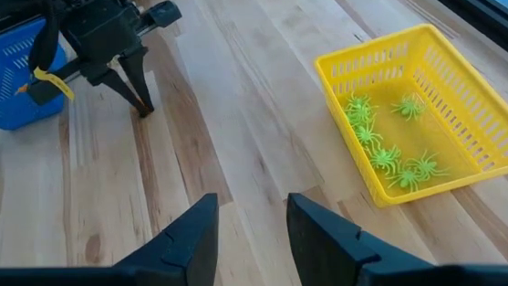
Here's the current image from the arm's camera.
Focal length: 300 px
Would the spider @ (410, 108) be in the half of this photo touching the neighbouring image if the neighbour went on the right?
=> yes
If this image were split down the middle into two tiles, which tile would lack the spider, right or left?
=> left
